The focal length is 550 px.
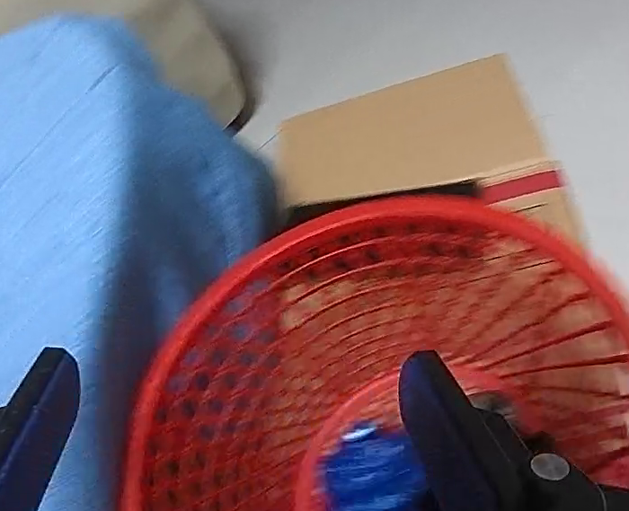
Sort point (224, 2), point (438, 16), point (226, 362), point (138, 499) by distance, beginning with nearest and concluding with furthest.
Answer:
point (138, 499) → point (226, 362) → point (438, 16) → point (224, 2)

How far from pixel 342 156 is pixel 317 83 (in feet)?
2.911

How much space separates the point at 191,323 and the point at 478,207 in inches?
6.01

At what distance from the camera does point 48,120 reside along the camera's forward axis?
0.374m

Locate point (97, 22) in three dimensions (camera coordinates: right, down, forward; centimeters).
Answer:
(-20.7, -22.6, 47.4)

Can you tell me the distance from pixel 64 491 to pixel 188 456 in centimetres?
7.7

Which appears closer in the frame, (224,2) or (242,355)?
(242,355)

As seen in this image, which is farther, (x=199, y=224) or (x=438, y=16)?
(x=438, y=16)

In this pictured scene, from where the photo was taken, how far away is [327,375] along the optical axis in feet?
1.122

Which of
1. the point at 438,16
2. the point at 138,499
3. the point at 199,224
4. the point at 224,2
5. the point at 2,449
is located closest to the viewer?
the point at 2,449

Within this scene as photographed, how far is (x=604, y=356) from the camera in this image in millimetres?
212

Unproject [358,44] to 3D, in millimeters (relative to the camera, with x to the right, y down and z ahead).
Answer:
(120, -523, 1312)

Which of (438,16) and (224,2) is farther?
(224,2)

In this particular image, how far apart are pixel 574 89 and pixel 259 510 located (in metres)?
0.987

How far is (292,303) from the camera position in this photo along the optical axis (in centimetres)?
30.5

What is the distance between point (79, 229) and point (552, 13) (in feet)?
3.903

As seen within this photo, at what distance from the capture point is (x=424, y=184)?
43.3 cm

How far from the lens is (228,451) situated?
297mm

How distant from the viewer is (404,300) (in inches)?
12.27

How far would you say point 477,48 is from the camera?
113.8cm

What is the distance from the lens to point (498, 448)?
0.086m

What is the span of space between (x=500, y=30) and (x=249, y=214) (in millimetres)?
1008

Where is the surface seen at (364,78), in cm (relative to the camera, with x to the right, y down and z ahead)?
(12.3, -40.6, 123.5)
